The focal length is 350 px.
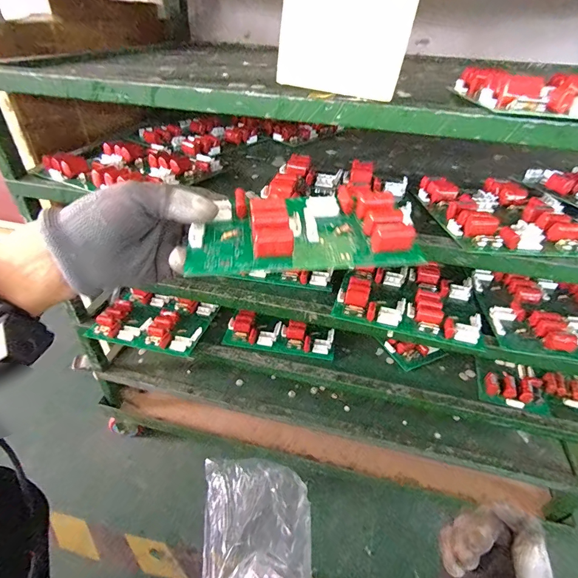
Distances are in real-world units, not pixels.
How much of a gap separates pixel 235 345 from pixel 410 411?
335mm

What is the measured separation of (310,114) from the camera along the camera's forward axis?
30.6 centimetres

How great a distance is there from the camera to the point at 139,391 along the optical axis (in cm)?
75.8

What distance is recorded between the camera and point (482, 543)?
0.265 m

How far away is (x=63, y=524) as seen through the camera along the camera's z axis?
0.643m

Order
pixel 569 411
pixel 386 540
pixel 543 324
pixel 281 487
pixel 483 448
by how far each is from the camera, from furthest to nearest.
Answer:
pixel 281 487 > pixel 386 540 > pixel 483 448 > pixel 569 411 > pixel 543 324

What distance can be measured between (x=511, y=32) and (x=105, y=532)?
1.254 metres

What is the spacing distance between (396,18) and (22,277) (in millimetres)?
325

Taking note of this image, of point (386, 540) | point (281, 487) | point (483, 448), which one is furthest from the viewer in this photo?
point (281, 487)

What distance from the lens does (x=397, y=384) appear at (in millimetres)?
513

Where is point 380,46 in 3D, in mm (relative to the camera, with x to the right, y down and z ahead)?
(70, -186, 270)

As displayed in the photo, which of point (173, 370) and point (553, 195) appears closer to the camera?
point (553, 195)

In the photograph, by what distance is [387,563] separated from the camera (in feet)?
2.000

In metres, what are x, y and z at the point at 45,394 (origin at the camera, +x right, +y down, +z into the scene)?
(-0.600, 0.261, 0.864)

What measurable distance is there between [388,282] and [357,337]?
12.5cm

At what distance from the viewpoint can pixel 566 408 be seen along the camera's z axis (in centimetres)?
49.9

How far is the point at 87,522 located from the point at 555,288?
0.896 meters

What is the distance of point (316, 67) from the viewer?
28.8cm

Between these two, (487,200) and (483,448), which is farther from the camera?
(483,448)

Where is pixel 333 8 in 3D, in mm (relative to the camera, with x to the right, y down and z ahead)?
(34, -211, 264)

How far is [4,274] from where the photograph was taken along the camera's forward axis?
9.45 inches

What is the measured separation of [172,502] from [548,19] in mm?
1208

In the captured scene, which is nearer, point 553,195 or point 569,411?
point 553,195
